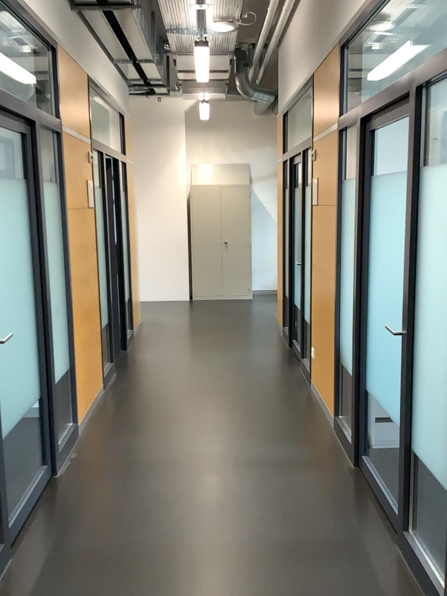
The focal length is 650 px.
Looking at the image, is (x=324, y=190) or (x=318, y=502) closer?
(x=318, y=502)

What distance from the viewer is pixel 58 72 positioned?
4212mm

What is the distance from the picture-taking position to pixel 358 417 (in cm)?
417

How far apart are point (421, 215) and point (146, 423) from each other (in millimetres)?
2802

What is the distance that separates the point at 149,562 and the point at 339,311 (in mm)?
2153

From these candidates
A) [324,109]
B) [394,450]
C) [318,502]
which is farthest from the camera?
[324,109]

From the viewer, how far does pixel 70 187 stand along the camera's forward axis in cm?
431

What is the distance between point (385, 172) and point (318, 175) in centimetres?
50

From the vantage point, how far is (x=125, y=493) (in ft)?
11.9

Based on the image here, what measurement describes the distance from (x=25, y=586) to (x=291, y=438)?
7.12 ft

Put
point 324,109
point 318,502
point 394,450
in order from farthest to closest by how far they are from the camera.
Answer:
point 324,109 > point 394,450 > point 318,502

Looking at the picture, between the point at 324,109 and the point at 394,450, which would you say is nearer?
the point at 394,450

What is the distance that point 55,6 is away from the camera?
13.5ft

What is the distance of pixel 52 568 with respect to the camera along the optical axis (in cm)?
289

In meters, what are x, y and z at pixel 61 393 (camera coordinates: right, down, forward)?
(-1.03, 0.61, 4.14)

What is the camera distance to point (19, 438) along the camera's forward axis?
3275 millimetres

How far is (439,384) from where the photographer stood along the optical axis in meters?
2.59

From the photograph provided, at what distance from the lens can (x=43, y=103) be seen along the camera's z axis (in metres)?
4.11

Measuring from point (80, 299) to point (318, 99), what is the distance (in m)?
2.29

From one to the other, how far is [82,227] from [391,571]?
2.99 m

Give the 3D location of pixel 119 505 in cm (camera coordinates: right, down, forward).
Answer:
(-56, 112, 349)

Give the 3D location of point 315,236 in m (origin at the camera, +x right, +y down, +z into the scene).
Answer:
(0.71, -0.48, 4.94)
